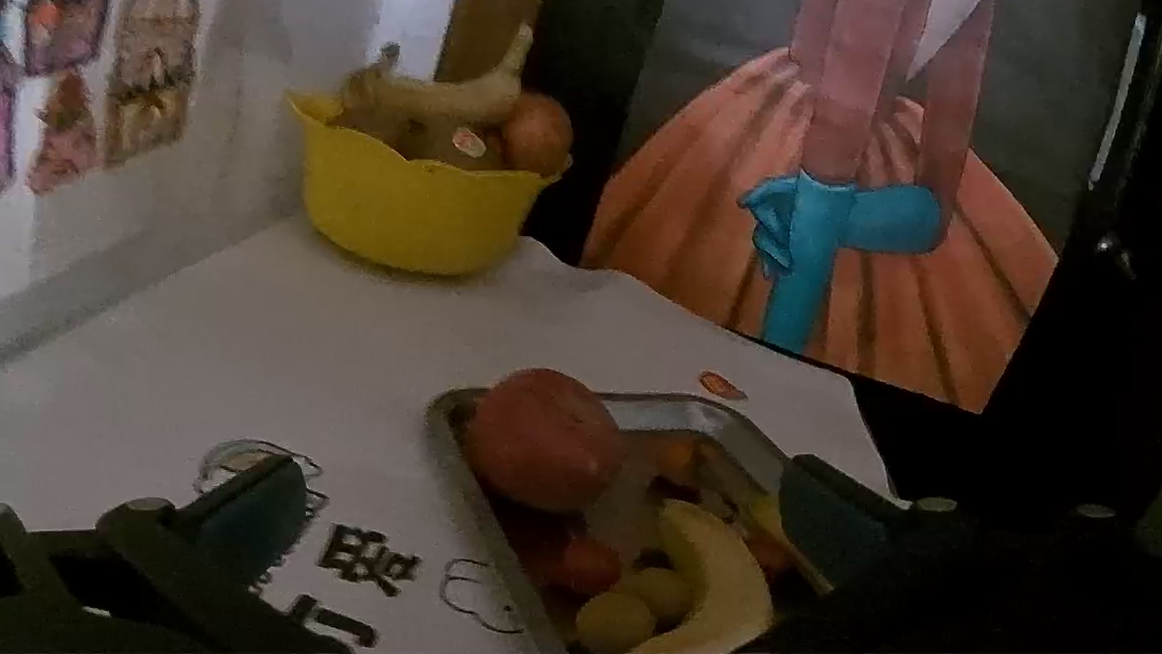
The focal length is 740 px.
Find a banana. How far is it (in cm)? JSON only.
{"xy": [732, 607], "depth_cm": 26.0}
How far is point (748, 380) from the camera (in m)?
0.555
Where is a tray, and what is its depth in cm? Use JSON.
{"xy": [755, 460], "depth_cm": 41.4}
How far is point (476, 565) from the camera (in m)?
0.288
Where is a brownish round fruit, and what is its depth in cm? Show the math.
Position in the image: (542, 439)
Edges: (477, 406), (616, 475)
Size in pixels = sqrt((616 - 477)^2 + (475 - 406)^2) = 155 px
Physical size ≈ 7.0 cm
Depth = focal length * physical size / size in pixels = 740 * 7.0 / 155 = 33.4 cm
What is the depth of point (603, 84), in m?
0.848
